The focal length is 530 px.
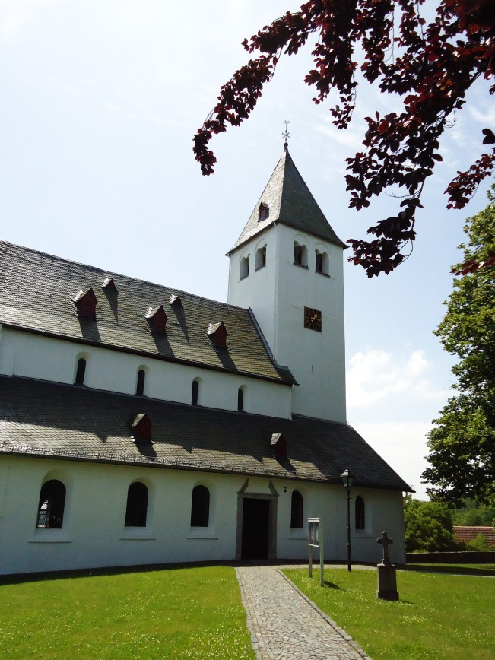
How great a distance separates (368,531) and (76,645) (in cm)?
1787

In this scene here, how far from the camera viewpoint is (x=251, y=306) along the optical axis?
99.8 ft

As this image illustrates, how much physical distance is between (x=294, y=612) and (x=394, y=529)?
15201mm

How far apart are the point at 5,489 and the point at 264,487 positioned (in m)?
9.28

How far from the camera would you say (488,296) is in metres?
23.0

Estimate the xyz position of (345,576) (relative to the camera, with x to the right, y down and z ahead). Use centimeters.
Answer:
(278, 698, 1478)

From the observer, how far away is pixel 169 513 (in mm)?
18277

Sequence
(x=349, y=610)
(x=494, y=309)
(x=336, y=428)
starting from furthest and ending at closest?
(x=336, y=428), (x=494, y=309), (x=349, y=610)

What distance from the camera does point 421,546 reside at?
41234mm

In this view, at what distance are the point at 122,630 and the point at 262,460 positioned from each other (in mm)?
13020

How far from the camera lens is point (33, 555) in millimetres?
15529

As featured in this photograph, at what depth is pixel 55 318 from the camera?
2106 cm

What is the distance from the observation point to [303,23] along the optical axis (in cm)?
471

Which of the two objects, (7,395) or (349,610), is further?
(7,395)

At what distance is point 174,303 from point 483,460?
51.6 feet

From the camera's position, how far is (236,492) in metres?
19.8

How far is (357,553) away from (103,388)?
1263 centimetres

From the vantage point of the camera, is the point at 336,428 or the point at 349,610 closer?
the point at 349,610

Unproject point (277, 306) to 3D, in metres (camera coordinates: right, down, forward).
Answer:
(1.58, -1.26, 28.31)

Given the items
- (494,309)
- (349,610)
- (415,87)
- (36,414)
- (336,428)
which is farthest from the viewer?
(336,428)

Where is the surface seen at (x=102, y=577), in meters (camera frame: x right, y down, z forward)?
(-3.87, 6.60, 14.01)

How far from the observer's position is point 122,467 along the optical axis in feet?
57.7

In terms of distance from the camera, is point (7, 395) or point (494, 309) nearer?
point (7, 395)
